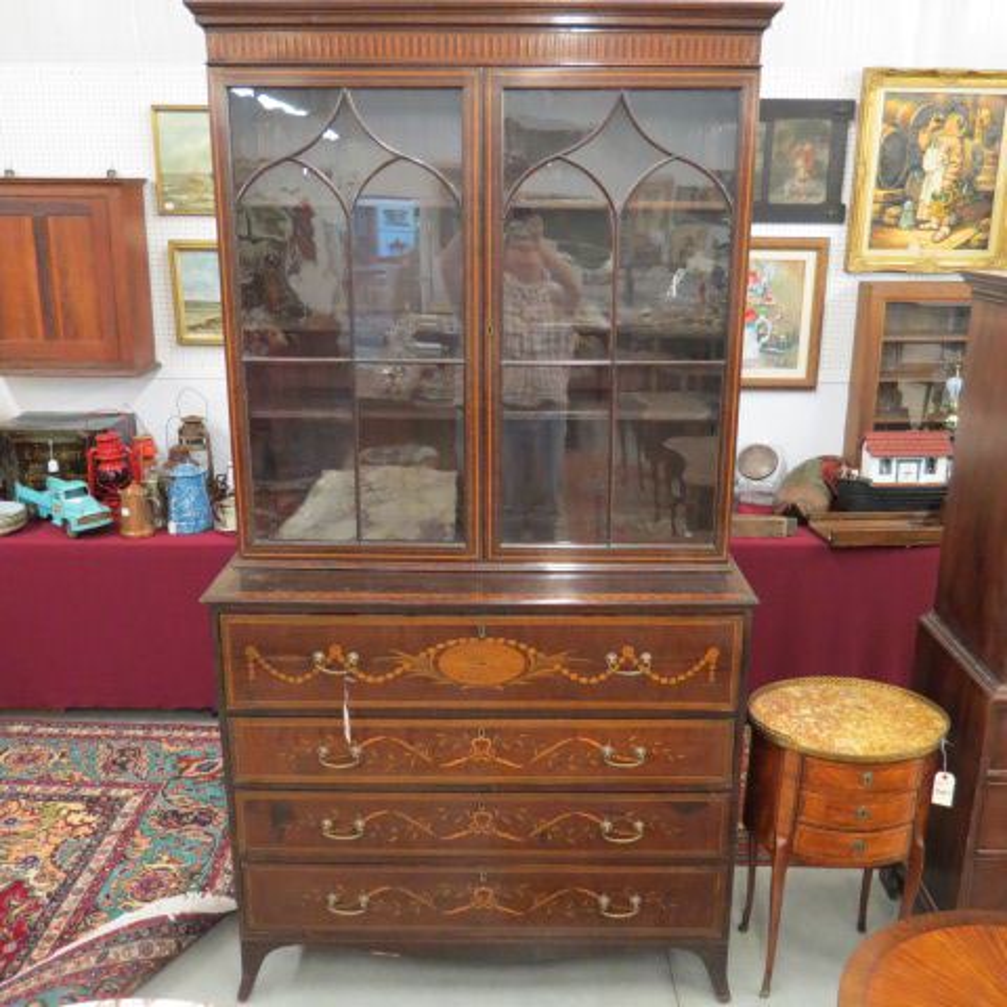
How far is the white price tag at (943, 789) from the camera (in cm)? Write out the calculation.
Edge pixels: (945, 770), (940, 807)
Actual size ≈ 9.2 cm
Size in pixels = √((945 - 940)² + (807 - 770)²) = 37 px
Focal length ≈ 1010 px
Distance from the camera = focal length × actual size / size in pixels = 1010 × 9.2 / 37 = 251.1 cm
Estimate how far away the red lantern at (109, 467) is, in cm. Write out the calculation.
Edge pixels: (115, 430), (115, 515)
Actual size ≈ 31.4 cm
Size in pixels = 515 - 430 = 85 px
Distance from the camera = focal length × actual size / size in pixels = 1010 × 31.4 / 85 = 373.1 cm
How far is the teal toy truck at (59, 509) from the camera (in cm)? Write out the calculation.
Edge pixels: (17, 482), (100, 531)
Actual size ≈ 35.0 cm
Size in pixels = √((100 - 17)² + (531 - 482)²) = 96 px
Distance from the camera = focal length × actual size / size in pixels = 1010 × 35.0 / 96 = 368.2 cm
